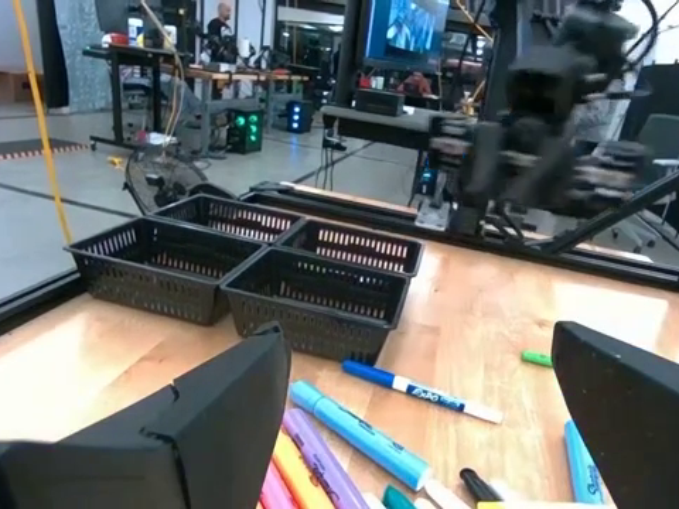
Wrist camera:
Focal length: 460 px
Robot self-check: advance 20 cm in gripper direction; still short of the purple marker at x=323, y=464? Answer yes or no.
No
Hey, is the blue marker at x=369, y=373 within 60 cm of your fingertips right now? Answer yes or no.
Yes
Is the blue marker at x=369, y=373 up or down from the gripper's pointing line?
Down
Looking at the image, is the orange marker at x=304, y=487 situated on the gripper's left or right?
Left
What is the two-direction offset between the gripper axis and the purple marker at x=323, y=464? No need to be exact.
Left: 4 cm / down: 15 cm
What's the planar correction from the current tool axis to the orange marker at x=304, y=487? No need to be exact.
Left: 5 cm / down: 15 cm
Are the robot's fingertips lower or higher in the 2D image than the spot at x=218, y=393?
Higher
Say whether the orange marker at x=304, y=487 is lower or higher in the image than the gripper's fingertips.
Lower
